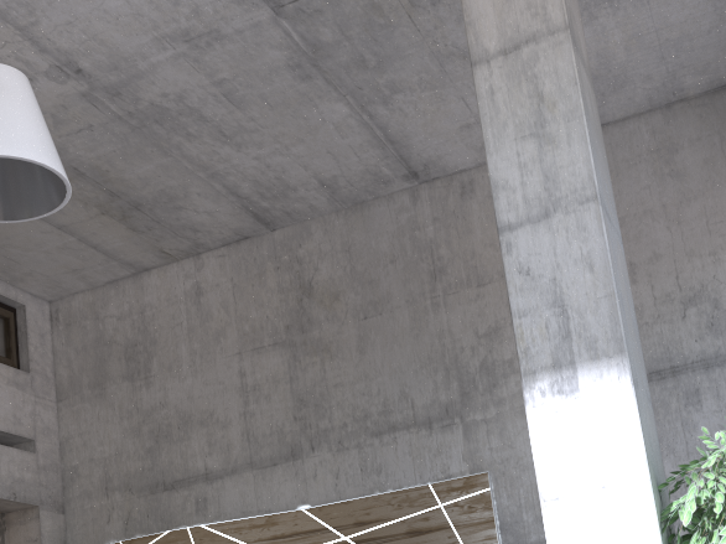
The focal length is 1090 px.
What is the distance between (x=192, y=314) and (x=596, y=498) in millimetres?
5604

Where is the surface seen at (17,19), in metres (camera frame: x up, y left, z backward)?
(1.32, 1.85, -6.21)

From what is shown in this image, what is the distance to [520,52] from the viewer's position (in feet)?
15.1

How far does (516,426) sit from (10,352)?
4.29 m

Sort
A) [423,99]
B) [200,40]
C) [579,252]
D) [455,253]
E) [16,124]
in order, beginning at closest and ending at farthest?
[16,124], [579,252], [200,40], [423,99], [455,253]

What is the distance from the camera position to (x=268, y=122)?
7469mm

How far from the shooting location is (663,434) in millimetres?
7213

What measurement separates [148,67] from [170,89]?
10.4 inches

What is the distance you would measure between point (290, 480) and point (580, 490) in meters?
4.53

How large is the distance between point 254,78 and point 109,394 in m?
3.33

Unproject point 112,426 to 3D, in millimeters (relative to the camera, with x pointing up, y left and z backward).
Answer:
(-1270, 2093, -8977)

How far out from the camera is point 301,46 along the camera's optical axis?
22.2 feet

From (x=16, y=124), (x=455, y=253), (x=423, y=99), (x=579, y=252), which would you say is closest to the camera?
(x=16, y=124)

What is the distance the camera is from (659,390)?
24.0 feet

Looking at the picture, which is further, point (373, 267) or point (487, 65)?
point (373, 267)

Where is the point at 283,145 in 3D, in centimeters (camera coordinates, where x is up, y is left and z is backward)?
(84, 55, -776)

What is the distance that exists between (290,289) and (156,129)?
1.86 meters

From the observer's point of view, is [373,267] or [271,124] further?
[373,267]

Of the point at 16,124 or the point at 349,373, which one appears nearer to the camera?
the point at 16,124

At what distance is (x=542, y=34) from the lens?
4.59 meters

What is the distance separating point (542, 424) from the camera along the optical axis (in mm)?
4066

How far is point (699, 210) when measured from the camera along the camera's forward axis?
763 centimetres

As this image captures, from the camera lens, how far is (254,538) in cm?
798
